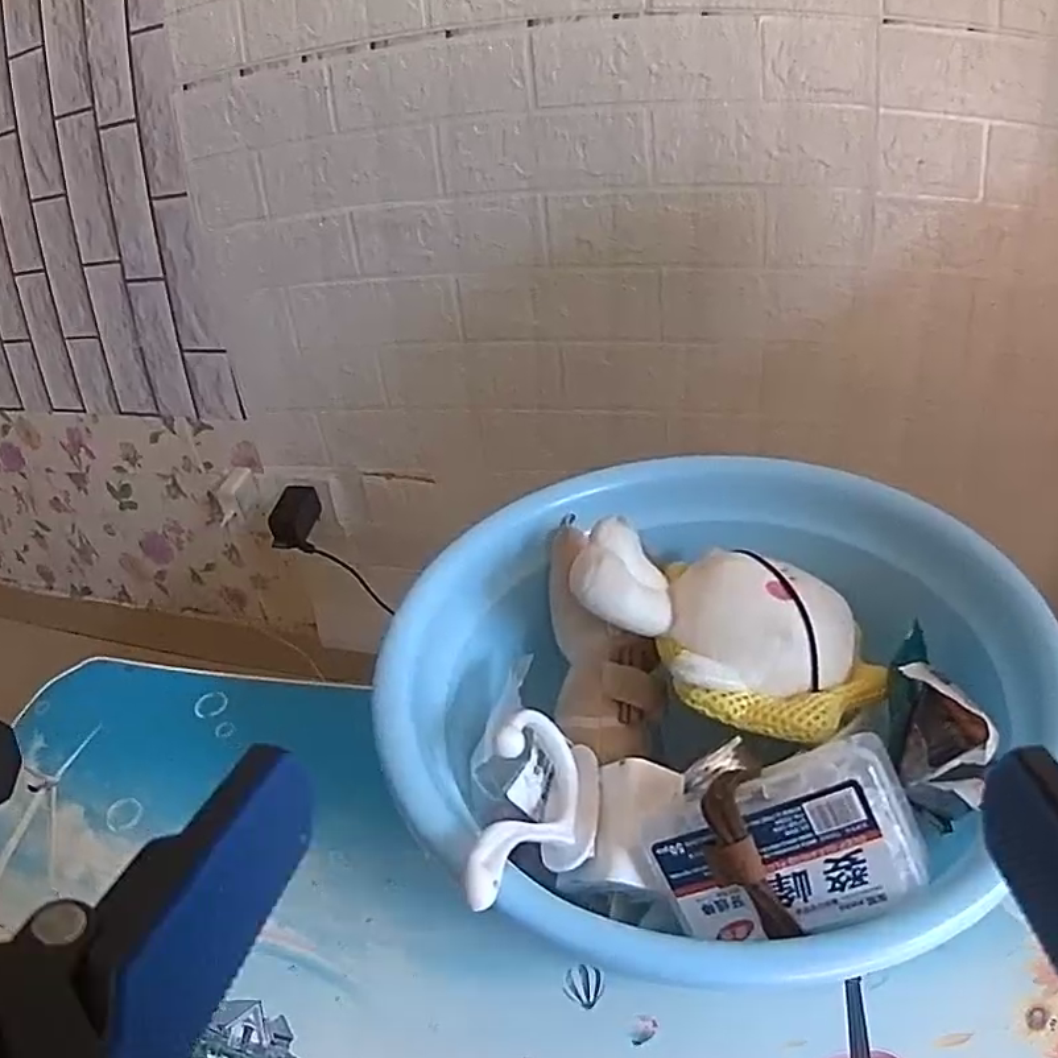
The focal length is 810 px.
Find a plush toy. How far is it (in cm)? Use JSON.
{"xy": [763, 645], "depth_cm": 28.6}
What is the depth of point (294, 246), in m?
0.75
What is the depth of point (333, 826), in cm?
32.5
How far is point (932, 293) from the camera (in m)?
0.70
